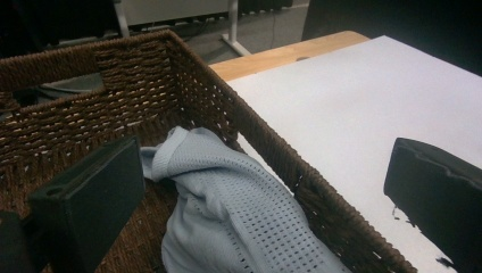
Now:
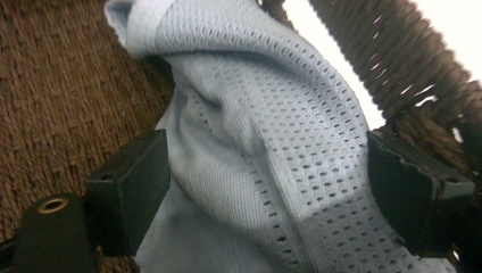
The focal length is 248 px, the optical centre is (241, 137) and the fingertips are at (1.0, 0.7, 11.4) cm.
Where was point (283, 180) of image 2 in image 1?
[239, 228]
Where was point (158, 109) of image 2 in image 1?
[165, 215]
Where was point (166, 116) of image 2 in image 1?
[174, 214]
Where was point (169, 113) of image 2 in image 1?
[176, 211]
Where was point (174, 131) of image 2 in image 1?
[180, 220]
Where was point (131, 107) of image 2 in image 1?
[146, 216]
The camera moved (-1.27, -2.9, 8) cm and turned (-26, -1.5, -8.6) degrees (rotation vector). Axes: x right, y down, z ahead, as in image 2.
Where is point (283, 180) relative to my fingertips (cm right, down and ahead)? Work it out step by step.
In image 1: (239, 228)
Lens distortion: small
Without the rotation = (239, 228) rotated by (26, 1.5, 8.6) degrees = (241, 111)
Shift in y = 111 - 180 = -69 px
Pixels from centre = 111 - 137 = -26 px
Depth = (focal length * move down - pixels from centre * move ahead) / shift = (248 * (-2.9) - (-26) * 8) / (-69) = (-719.2 - (-208)) / (-69) = -511.2 / (-69) = 7.4 cm
Right of the camera = (x - centre x) * depth / focal length = (283 - 241) * 7.4 / 248 = 1.3 cm
Down from the camera = (y - centre y) * depth / focal length = (180 - 137) * 7.4 / 248 = 1.3 cm
From the fingertips = (right, down, depth) - fingertips = (1.3, 1.3, 7.4) - (1.0, 0.7, 11.4) = (0.3, 0.6, -4.0) cm
Between the fingers? maybe
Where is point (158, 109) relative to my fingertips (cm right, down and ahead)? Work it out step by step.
In image 1: (165, 215)
Lens distortion: small
Without the rotation = (165, 215) rotated by (26, 1.5, 8.6) degrees = (172, 89)
Shift in y = 89 - 109 = -20 px
Pixels from centre = 89 - 137 = -48 px
Depth = (focal length * move down - pixels from centre * move ahead) / shift = (248 * (-2.9) - (-48) * 8) / (-20) = (-719.2 - (-384)) / (-20) = -335.2 / (-20) = 16.8 cm
Right of the camera = (x - centre x) * depth / focal length = (158 - 241) * 16.8 / 248 = -5.6 cm
Down from the camera = (y - centre y) * depth / focal length = (109 - 137) * 16.8 / 248 = -1.9 cm
From the fingertips = (right, down, depth) - fingertips = (-5.6, -1.9, 16.8) - (1.0, 0.7, 11.4) = (-6.6, -2.6, 5.4) cm
Between the fingers? no
